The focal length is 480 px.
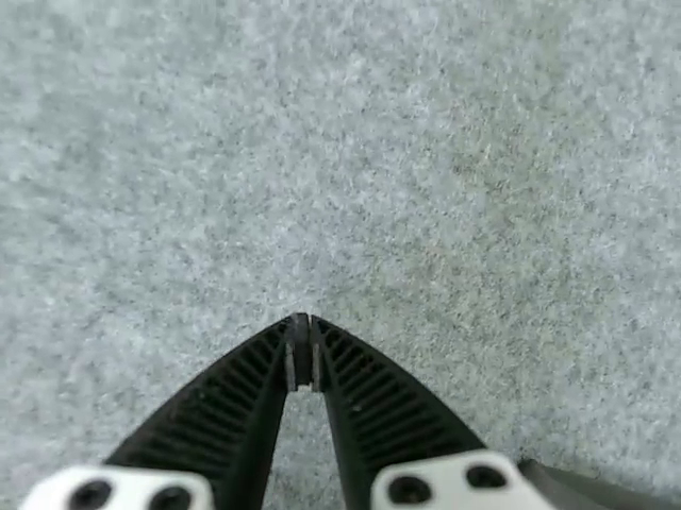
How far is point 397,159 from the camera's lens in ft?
0.502

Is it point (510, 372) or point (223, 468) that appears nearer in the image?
point (223, 468)

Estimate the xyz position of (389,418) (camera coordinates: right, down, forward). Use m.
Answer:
(0.012, 0.032, 0.091)

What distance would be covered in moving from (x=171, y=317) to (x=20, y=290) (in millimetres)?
42

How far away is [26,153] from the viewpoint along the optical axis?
13.4 cm

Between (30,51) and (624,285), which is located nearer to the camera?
(30,51)

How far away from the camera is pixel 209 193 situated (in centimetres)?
14.4

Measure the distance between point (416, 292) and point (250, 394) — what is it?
7.6 cm

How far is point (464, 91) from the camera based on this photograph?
6.08 inches

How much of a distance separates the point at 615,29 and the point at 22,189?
19.1cm

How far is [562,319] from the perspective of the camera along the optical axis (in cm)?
16.9

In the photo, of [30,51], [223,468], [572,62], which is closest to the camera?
[223,468]

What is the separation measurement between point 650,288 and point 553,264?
0.131 feet

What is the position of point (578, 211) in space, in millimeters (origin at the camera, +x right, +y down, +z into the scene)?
(85, -13, 166)

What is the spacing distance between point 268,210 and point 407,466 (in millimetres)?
90

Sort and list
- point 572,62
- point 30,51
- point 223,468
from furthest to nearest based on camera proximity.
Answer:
point 572,62 → point 30,51 → point 223,468

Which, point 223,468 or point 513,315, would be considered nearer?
point 223,468

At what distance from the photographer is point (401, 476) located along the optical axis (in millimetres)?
75

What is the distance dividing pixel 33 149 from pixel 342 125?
0.088 m

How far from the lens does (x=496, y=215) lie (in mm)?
161

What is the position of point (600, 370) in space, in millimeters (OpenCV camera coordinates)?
(97, 43, 173)

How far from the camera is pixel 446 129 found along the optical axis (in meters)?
0.155

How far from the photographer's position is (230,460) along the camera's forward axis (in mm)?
81
